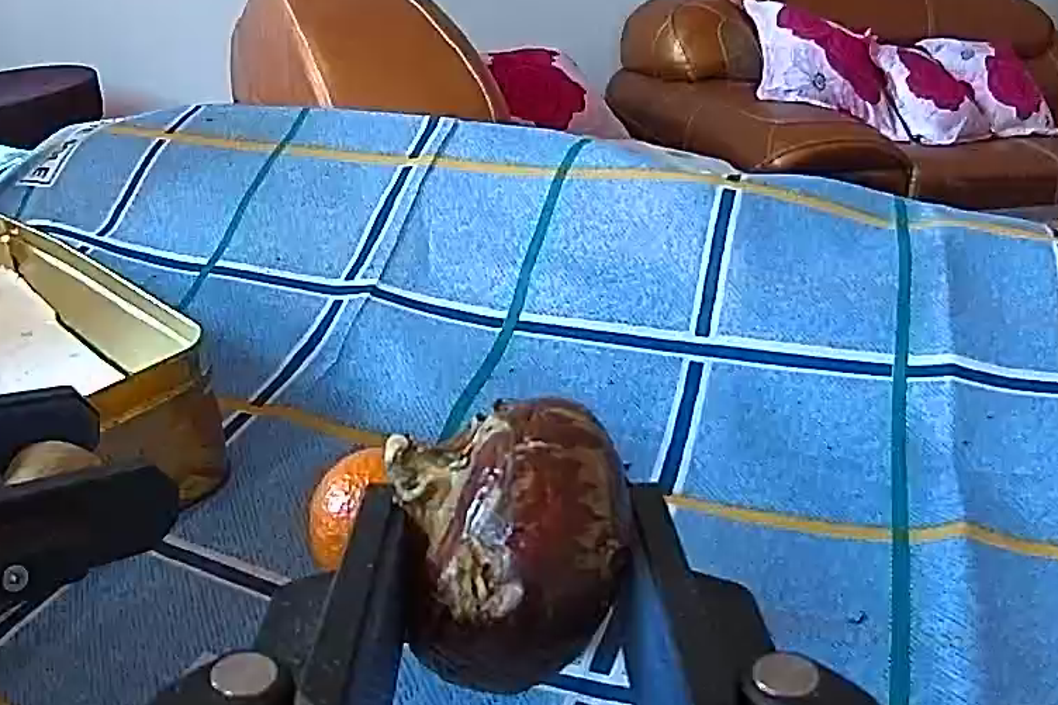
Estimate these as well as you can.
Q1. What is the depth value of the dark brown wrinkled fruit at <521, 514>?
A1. 9.7 centimetres

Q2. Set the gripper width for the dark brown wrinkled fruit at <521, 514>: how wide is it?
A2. 2.7 centimetres

